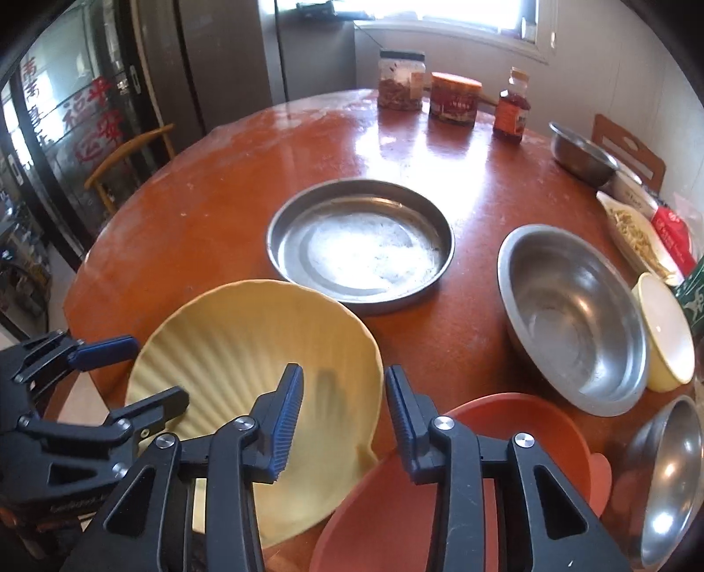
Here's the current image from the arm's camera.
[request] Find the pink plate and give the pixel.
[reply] x=532, y=416
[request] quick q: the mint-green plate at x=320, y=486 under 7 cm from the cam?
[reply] Not found.
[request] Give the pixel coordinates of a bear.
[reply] Can't see any bear.
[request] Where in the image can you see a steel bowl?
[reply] x=572, y=317
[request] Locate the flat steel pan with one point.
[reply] x=361, y=251
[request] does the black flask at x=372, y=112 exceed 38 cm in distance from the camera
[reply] Black flask not found.
